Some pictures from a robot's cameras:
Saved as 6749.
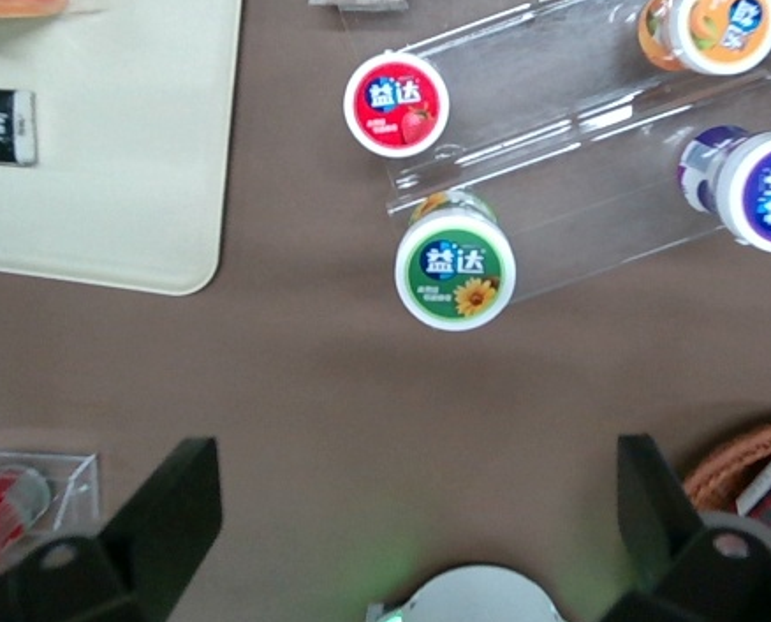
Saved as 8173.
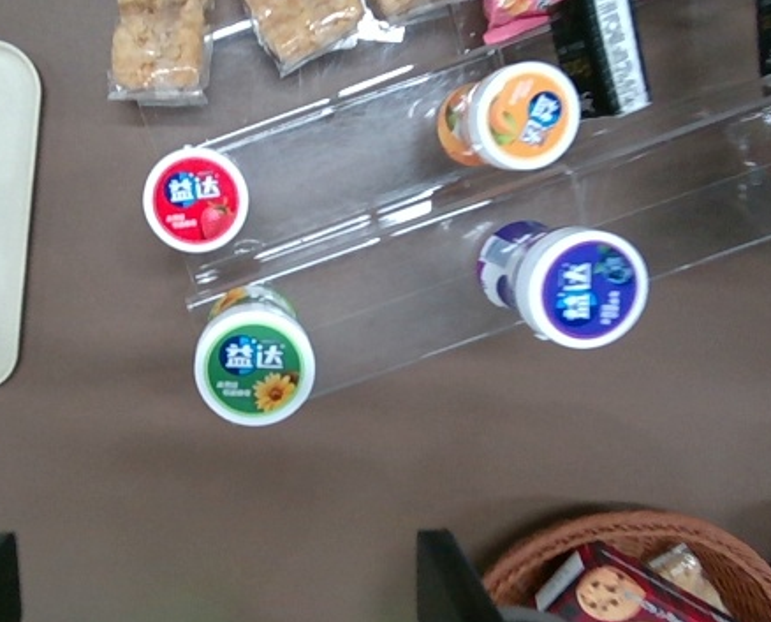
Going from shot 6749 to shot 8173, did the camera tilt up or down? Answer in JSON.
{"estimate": "up"}

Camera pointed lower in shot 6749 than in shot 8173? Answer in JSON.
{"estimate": "yes"}

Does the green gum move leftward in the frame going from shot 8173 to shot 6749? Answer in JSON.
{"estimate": "no"}

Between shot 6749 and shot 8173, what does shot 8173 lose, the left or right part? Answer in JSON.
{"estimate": "left"}

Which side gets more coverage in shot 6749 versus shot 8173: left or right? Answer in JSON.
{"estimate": "left"}

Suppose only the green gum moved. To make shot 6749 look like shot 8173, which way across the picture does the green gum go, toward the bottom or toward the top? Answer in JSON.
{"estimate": "toward the bottom"}

